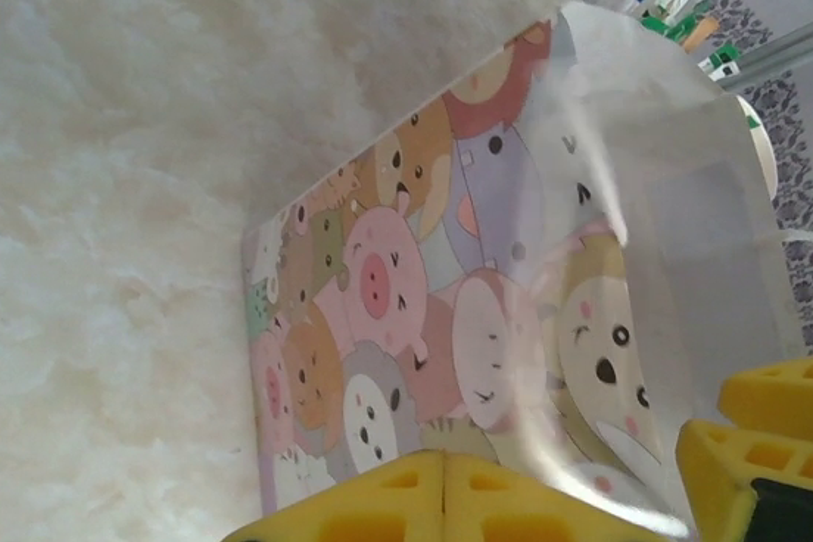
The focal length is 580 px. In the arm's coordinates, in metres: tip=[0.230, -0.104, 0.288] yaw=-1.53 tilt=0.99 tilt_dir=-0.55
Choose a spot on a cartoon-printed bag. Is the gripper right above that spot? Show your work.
Cartoon-printed bag: at (532, 280)
Spot straight below the gripper: (96, 461)
Gap right in the image ≈ 0.060 m
Gap up in the image ≈ 0.053 m
Image right, in the arm's axes = (cos(yaw), sin(yaw)) = (cos(-1.53), sin(-1.53)) = (0.041, -0.999)
Image up, in the arm's axes = (-sin(yaw), cos(yaw)) = (0.999, 0.041)
Move = gap right × image right + gap up × image up = 0.060 × (0.041, -0.999) + 0.053 × (0.999, 0.041) = (0.055, -0.058) m
Goal = tip + move = (0.230, -0.104) + (0.055, -0.058) = (0.285, -0.162) m
Length of the move = √(0.055² + (-0.058)²) = 0.080 m
Lined up (within 0.02 m)? 0.080 ≥ 0.02, so no
